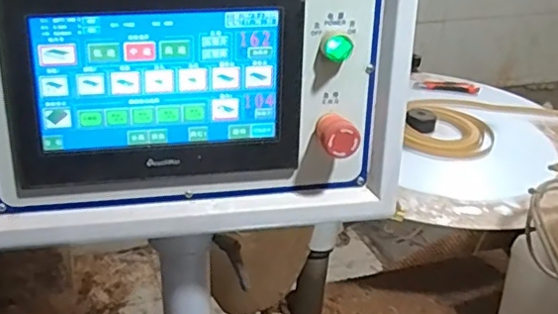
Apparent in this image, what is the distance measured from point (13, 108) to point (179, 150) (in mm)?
158

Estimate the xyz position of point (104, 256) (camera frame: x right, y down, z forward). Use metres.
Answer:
(-0.710, 0.397, 2.277)

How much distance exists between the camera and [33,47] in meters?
0.465

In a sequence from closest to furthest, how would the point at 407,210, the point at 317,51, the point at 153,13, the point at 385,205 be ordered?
1. the point at 153,13
2. the point at 317,51
3. the point at 385,205
4. the point at 407,210

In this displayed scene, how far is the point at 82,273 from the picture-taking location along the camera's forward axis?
7.045 ft

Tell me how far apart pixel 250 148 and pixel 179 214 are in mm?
99

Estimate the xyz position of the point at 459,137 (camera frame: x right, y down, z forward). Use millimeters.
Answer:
(403, -50, 1337)

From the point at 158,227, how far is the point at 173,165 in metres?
0.072

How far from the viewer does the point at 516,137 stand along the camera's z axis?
4.869ft

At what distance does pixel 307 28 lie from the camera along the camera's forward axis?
0.526 m

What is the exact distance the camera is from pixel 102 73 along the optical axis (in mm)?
497

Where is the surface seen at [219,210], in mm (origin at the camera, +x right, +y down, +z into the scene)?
(-63, 53, 582)

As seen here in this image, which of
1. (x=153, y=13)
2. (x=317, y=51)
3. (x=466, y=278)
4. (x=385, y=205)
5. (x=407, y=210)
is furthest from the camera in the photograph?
(x=466, y=278)

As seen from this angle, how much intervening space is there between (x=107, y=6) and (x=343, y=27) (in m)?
0.222

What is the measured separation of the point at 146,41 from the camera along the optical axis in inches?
19.48

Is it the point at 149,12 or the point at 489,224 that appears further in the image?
the point at 489,224

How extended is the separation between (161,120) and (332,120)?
0.162m

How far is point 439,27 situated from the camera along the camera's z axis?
2462 mm

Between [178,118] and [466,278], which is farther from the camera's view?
[466,278]

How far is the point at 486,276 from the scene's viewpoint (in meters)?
1.399

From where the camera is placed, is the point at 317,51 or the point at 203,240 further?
the point at 203,240

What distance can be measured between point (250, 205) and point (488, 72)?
7.822 ft

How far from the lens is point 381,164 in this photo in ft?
1.986
